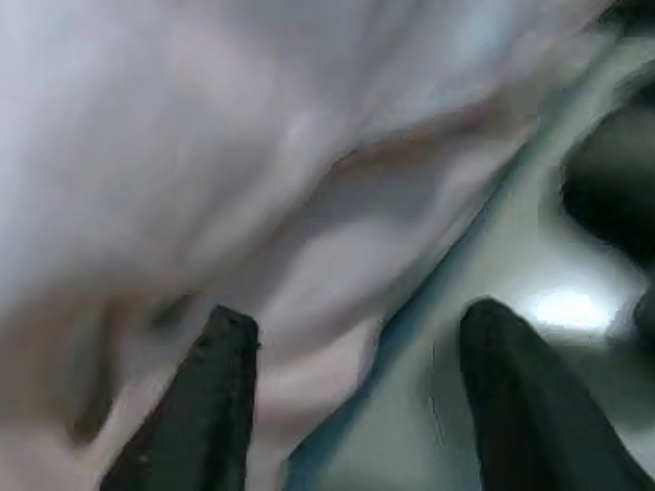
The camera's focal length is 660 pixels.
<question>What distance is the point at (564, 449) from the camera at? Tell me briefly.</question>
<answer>Maybe 2.9 in.</answer>
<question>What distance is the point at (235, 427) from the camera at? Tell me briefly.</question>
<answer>Maybe 3.2 in.</answer>
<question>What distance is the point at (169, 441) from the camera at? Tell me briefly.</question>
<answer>Maybe 2.9 in.</answer>
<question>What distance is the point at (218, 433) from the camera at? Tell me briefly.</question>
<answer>Maybe 3.0 in.</answer>
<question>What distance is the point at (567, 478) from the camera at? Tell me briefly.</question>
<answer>Maybe 2.8 in.</answer>
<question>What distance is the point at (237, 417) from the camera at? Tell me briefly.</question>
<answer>Maybe 3.2 in.</answer>
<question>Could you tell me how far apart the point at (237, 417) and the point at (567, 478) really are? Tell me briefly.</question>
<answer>~1.5 in</answer>
